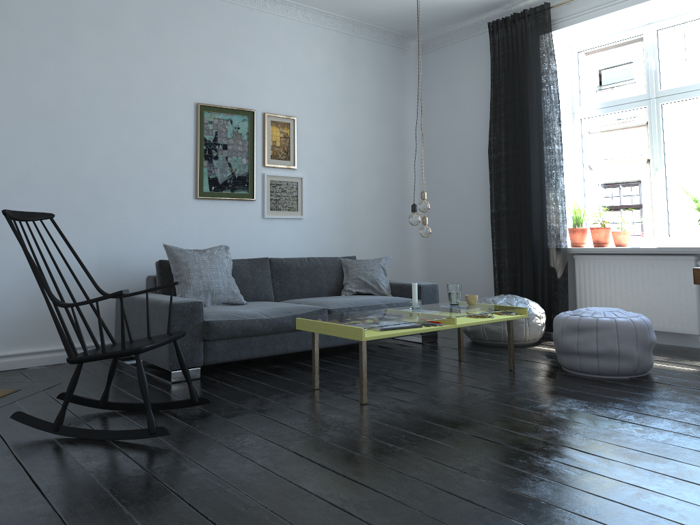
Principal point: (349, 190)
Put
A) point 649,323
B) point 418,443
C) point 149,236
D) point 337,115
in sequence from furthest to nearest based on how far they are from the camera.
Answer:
point 337,115
point 149,236
point 649,323
point 418,443

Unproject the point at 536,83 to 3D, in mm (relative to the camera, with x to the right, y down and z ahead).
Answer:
(1716, -982, 5524)

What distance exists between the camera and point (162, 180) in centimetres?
486

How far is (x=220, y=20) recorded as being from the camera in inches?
209

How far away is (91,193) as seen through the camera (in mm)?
4507

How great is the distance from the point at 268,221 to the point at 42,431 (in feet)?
9.62

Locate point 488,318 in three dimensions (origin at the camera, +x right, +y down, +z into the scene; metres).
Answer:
(0.86, 0.79, 3.74)

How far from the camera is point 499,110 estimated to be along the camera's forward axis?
583 centimetres

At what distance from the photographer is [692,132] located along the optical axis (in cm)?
505

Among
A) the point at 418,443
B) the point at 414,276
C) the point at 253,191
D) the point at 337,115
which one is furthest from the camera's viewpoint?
the point at 414,276

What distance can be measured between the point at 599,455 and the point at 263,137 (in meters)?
3.92

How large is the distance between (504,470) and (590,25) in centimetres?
438

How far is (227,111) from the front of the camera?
5.27 m

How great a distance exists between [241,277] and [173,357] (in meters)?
1.20

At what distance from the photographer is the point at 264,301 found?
15.2 ft

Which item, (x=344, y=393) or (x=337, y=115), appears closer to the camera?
(x=344, y=393)

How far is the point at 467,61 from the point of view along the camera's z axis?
6365 mm

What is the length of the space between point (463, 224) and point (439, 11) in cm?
217

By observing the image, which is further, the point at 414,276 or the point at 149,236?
the point at 414,276

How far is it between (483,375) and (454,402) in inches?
27.3

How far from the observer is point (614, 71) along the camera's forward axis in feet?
18.4

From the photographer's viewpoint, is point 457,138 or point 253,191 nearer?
point 253,191

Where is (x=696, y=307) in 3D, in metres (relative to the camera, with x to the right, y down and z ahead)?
(2.61, 0.88, 4.53)
